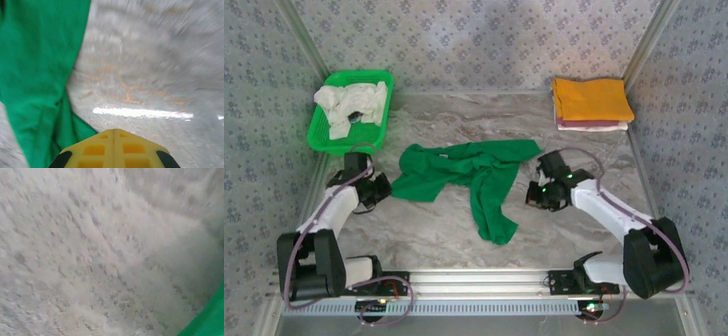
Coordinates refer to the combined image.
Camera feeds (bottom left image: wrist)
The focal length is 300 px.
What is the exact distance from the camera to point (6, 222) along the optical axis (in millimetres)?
120

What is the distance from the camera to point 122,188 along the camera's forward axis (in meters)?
0.127

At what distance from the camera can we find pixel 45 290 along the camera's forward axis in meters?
0.125

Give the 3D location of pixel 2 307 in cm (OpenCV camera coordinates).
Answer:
(-4.2, 2.1, 12.2)

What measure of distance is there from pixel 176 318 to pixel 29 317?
6.4cm

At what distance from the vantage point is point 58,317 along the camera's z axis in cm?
12.7

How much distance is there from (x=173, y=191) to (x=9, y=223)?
6.8cm

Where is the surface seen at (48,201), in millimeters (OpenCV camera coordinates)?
(-24, -19, 122)

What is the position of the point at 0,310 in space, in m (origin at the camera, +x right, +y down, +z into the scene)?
(-0.043, 0.023, 0.122)

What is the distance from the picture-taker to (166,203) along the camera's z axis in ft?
0.431

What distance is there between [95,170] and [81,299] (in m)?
0.053

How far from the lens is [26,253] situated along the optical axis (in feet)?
0.400

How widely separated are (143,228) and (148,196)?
0.044 ft

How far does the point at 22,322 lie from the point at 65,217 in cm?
4.5

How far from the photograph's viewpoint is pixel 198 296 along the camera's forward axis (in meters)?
0.139

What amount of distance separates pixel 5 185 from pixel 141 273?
0.207 ft

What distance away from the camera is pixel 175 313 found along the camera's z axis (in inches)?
5.40

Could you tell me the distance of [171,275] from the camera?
5.31 inches
